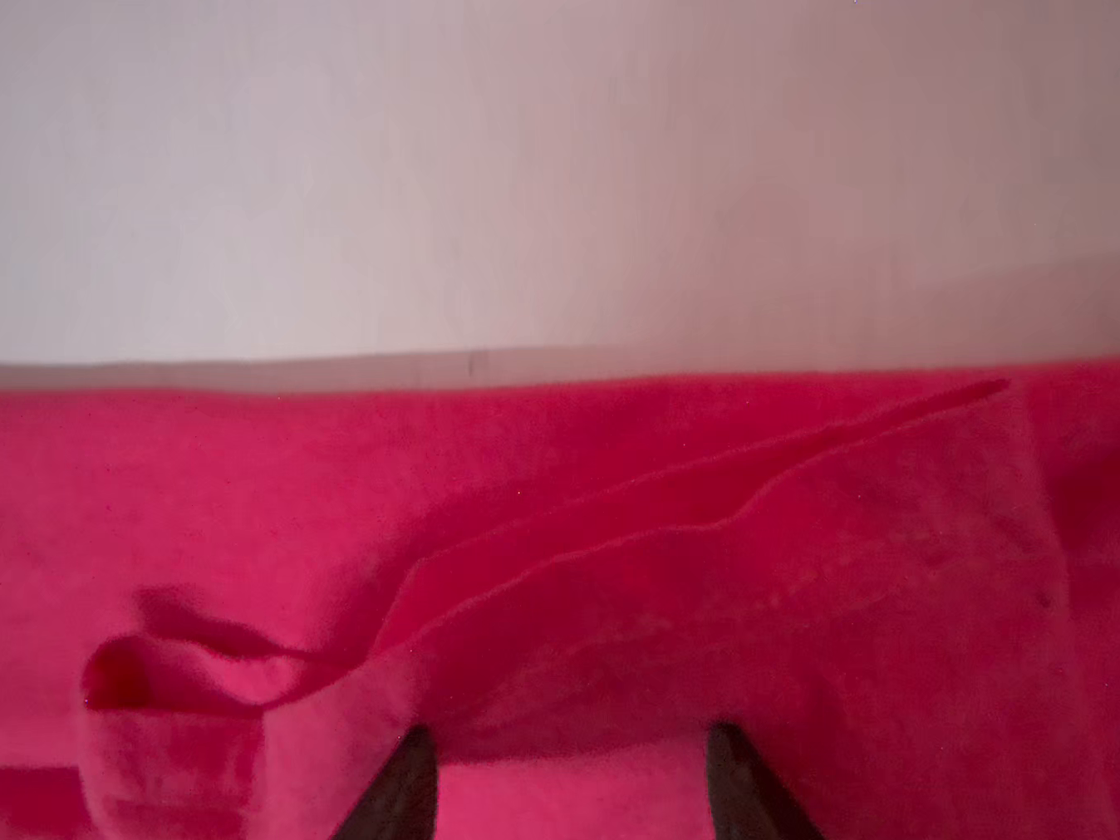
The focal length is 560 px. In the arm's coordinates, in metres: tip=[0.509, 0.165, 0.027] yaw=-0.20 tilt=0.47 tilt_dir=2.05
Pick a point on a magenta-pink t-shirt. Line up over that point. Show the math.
Magenta-pink t-shirt: at (661, 549)
Going straight down, the gripper lands at: (574, 745)
Gap right in the image ≈ 0.015 m
Gap up in the image ≈ 0.034 m
Image right, in the arm's axes = (cos(yaw), sin(yaw)) = (cos(-0.20), sin(-0.20)) = (0.980, -0.199)
Image up, in the arm's axes = (-sin(yaw), cos(yaw)) = (0.199, 0.980)
Move = gap right × image right + gap up × image up = 0.015 × (0.980, -0.199) + 0.034 × (0.199, 0.980) = (0.021, 0.030) m
Goal = tip + move = (0.509, 0.165) + (0.021, 0.030) = (0.530, 0.195) m
Distance to move = √(0.021² + 0.030²) = 0.037 m
Already lined up (within 0.02 m)? 0.037 ≥ 0.02, so no
